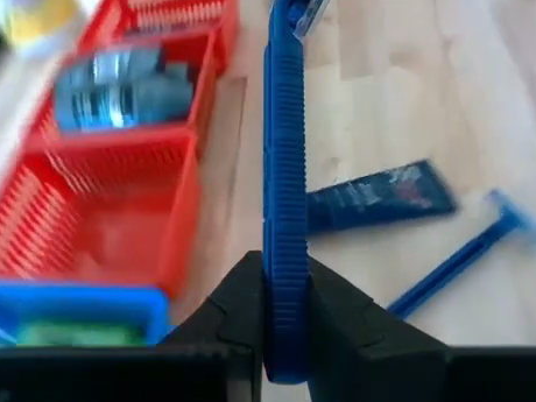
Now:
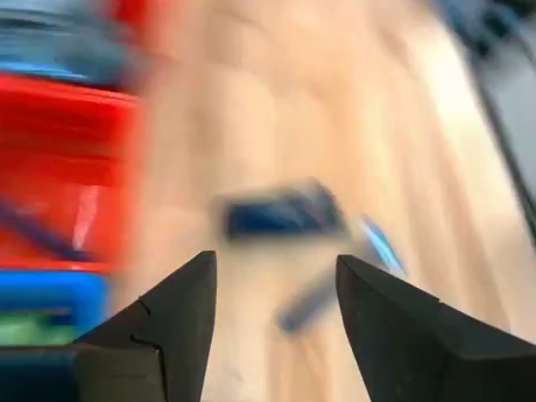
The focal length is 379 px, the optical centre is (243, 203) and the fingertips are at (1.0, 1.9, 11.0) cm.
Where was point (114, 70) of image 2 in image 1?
[173, 108]
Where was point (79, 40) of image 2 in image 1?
[143, 91]
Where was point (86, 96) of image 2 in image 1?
[151, 135]
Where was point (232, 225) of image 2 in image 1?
[315, 224]
